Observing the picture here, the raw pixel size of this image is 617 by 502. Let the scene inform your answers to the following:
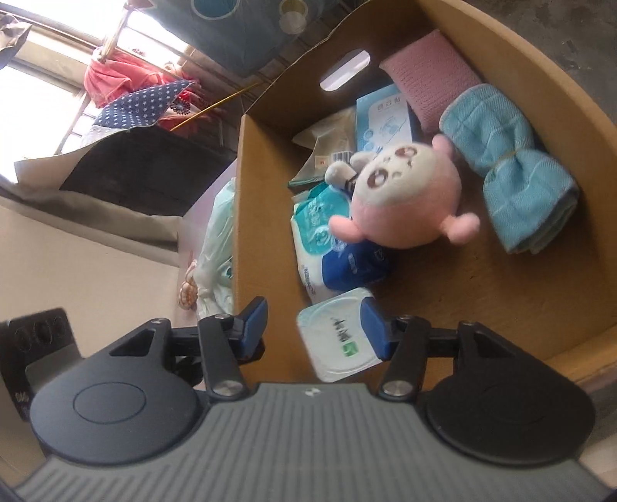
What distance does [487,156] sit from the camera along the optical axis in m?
0.191

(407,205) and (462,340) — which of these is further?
(407,205)

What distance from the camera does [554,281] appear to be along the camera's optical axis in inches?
5.99

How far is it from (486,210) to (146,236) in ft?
2.561

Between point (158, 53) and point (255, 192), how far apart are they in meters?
1.509

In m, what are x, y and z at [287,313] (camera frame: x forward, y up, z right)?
(0.256, -0.068, -0.024)

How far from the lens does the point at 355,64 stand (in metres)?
0.312

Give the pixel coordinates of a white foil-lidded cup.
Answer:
[339, 340]

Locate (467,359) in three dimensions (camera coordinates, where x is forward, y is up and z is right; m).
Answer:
(0.065, -0.032, 0.042)

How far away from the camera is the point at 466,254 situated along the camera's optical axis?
0.211 metres

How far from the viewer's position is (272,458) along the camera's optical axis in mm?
39

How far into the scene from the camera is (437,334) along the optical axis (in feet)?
0.277

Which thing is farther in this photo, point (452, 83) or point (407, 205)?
point (452, 83)

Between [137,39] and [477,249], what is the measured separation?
5.684ft

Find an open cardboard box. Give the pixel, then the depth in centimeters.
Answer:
(241, 231), 26.4 centimeters

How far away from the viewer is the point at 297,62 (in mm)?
310

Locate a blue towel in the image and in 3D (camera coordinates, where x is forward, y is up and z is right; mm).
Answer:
(513, 162), at (169, 56, 146)

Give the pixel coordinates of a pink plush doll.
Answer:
[405, 201]

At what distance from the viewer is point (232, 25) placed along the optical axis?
1.012 metres

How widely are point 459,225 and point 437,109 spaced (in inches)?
5.39

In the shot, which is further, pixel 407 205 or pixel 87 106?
pixel 87 106
